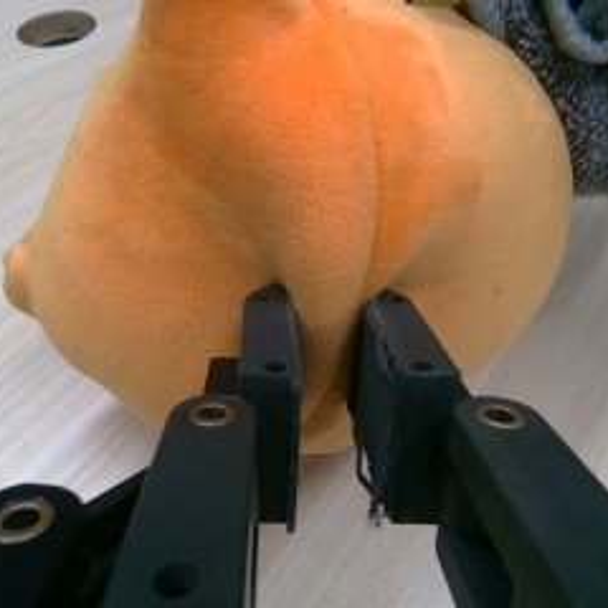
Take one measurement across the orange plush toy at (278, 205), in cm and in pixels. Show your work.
Actual size ≈ 11.2 cm
Endpoints: (88, 105), (518, 332)
Size in the image = √((518 - 88)² + (332 - 105)²) = 486 px
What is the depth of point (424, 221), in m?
0.099
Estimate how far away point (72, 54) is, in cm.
32.7
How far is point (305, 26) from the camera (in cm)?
10.5
